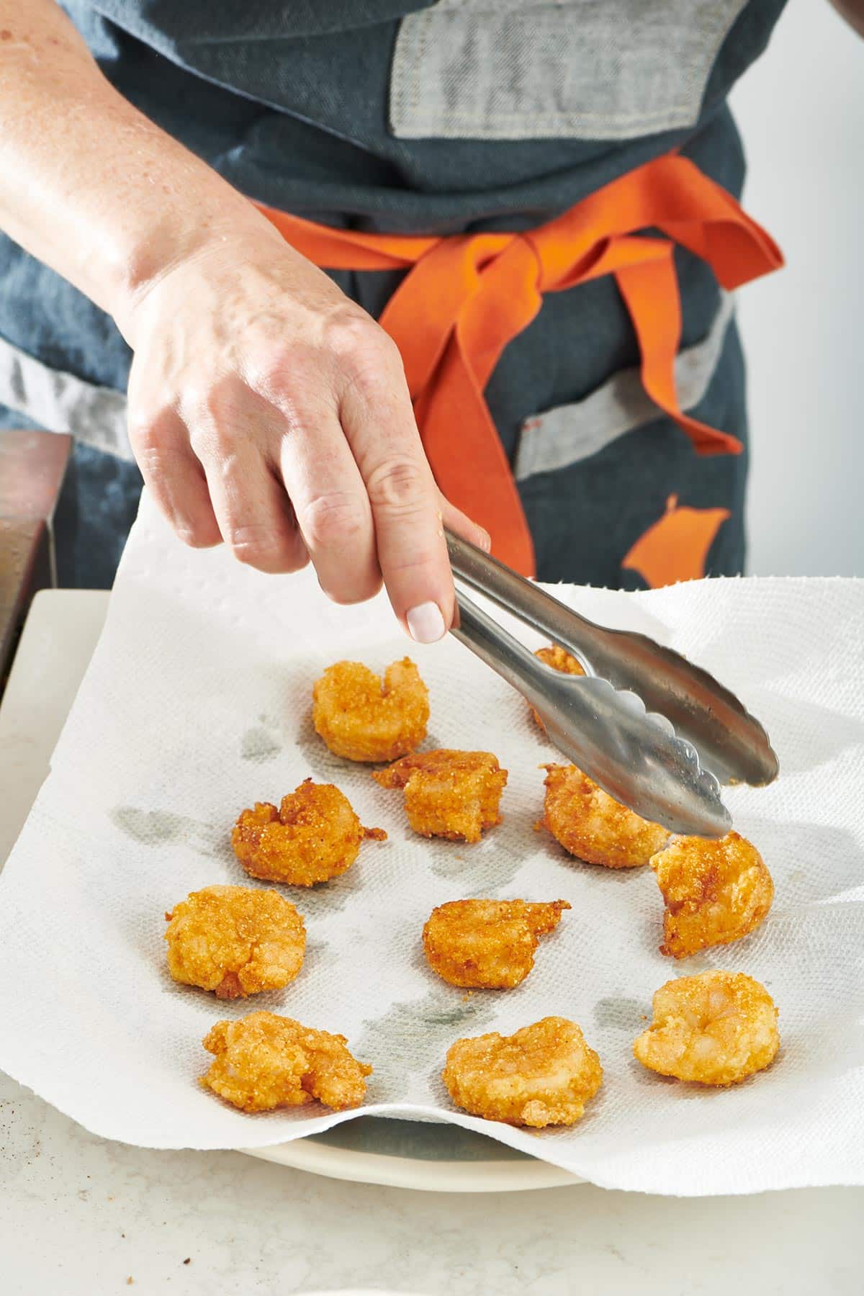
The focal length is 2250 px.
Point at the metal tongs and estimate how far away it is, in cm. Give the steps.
Pixel: (618, 703)
Edge pixels: (447, 547), (760, 785)
Size in pixels = sqrt((760 - 447)^2 + (785 - 547)^2) = 393 px
Physical size ≈ 13.3 cm
Depth = focal length * physical size / size in pixels = 2250 * 13.3 / 393 = 76.1 cm
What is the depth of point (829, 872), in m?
0.78
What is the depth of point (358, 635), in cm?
88.5
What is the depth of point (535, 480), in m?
1.05
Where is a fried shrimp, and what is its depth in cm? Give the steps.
Pixel: (281, 1064)
Edge pixels: (207, 1051), (369, 1075)
Size in pixels = sqrt((369 - 207)^2 + (1075 - 1051)^2) = 164 px
Physical size ≈ 4.9 cm
Depth = focal length * physical size / size in pixels = 2250 * 4.9 / 164 = 67.2 cm
